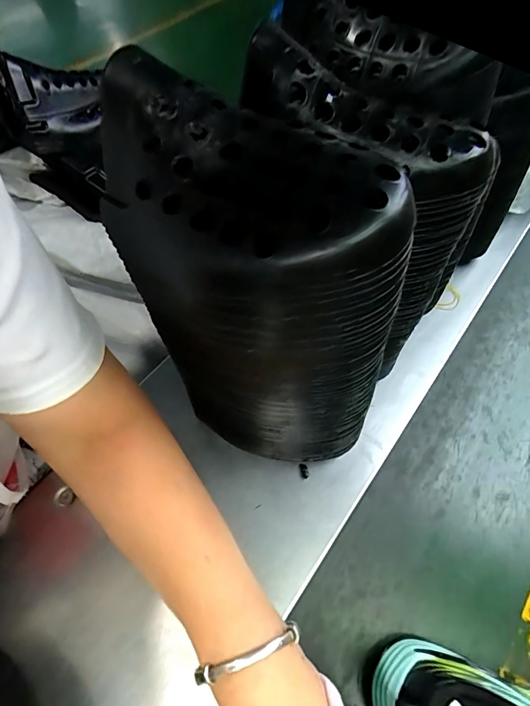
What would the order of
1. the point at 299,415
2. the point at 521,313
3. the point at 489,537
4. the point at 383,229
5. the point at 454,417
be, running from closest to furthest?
1. the point at 383,229
2. the point at 299,415
3. the point at 489,537
4. the point at 454,417
5. the point at 521,313

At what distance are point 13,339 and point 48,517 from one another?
246mm

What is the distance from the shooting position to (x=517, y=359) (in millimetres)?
447

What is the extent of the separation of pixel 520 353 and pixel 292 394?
13.47 inches

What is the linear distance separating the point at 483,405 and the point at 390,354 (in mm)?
142

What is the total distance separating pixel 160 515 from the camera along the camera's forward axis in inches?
9.07

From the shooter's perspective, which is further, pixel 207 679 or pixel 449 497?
pixel 449 497

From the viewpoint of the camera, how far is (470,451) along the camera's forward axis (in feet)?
1.292

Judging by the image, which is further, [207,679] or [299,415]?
[299,415]

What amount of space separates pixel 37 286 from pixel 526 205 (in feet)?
1.788

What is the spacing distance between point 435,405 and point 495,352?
103 millimetres

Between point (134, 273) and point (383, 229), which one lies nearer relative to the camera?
point (383, 229)

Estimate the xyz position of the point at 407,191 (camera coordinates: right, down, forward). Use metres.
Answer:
(0.057, -0.065, 0.157)

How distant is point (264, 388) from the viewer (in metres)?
0.251

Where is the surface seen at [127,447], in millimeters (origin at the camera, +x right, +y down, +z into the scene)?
(-88, 60, 250)

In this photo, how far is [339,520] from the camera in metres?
0.341

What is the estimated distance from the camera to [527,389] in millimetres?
432

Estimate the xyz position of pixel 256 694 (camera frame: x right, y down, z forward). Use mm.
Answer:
(-4, 168, 193)

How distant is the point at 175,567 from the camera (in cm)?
22.2

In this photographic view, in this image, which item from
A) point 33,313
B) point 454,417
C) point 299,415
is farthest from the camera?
point 454,417

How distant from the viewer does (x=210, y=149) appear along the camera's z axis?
170 mm

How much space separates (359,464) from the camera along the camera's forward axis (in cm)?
36.2

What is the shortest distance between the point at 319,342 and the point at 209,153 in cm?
10.1
